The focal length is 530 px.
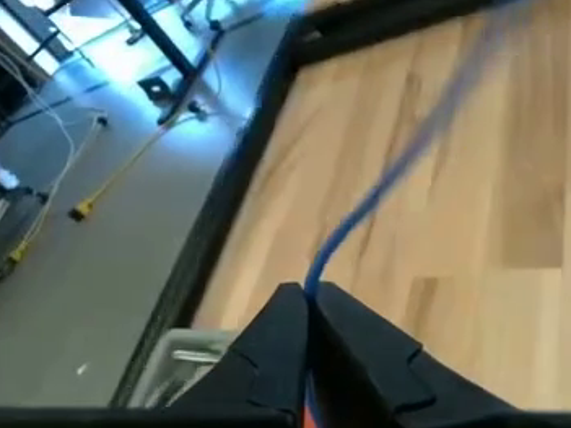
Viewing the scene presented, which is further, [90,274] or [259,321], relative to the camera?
[90,274]

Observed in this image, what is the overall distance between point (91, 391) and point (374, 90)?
5.327 ft

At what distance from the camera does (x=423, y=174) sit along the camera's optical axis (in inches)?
16.42

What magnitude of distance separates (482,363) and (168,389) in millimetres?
221

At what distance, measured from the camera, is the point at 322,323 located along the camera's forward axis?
0.285 ft

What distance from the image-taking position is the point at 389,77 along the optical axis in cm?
52.9

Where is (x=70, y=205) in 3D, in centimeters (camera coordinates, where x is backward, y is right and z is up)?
(-293.0, -122.8, 4.6)

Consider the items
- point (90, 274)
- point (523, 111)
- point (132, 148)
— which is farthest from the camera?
point (132, 148)

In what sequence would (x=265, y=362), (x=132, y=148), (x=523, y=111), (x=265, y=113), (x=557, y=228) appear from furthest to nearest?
(x=132, y=148) > (x=265, y=113) > (x=523, y=111) > (x=557, y=228) > (x=265, y=362)

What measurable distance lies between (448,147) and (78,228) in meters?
2.57

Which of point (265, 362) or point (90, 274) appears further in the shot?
point (90, 274)

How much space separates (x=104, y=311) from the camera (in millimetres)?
2047

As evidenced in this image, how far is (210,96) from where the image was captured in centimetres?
284.3

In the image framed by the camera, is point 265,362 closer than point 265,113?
Yes

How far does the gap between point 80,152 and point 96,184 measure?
602 mm

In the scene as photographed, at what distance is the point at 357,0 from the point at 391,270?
37.9 centimetres

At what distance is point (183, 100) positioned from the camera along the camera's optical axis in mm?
3046

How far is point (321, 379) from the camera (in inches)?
3.62

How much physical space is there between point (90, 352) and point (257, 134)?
163.6cm

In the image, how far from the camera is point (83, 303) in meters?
2.17

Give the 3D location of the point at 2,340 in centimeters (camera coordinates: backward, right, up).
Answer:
(-235.1, -132.0, -59.1)

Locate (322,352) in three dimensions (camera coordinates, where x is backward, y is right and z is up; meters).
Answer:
(-0.089, 0.006, -0.023)

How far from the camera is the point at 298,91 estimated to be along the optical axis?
0.61 meters
